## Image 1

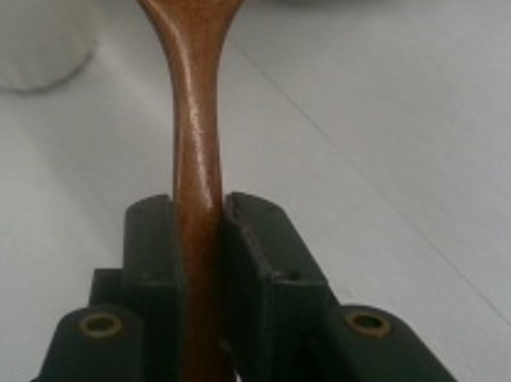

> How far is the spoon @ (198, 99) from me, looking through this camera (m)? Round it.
0.11
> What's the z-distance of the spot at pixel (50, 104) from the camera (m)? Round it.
0.24
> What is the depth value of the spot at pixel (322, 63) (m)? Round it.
0.25
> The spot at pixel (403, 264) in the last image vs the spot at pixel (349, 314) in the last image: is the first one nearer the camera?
No.
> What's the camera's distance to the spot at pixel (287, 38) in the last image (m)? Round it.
0.26
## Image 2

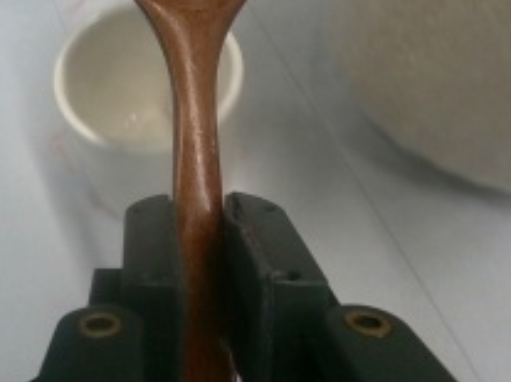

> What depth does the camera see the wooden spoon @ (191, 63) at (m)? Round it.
0.11
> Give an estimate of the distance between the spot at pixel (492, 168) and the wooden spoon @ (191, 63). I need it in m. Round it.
0.14
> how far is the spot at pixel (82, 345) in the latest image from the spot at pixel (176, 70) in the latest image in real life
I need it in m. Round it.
0.06
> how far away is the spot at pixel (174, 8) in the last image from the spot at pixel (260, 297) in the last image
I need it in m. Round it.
0.06
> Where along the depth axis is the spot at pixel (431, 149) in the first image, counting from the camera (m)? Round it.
0.23
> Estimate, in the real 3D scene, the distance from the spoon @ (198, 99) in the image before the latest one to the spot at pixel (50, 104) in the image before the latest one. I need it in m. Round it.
0.16
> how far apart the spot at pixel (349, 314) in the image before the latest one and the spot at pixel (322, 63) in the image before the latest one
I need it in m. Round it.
0.19
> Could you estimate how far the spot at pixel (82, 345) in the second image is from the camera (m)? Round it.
0.06
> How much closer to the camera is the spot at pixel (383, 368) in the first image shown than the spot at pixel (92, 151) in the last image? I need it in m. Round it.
0.11
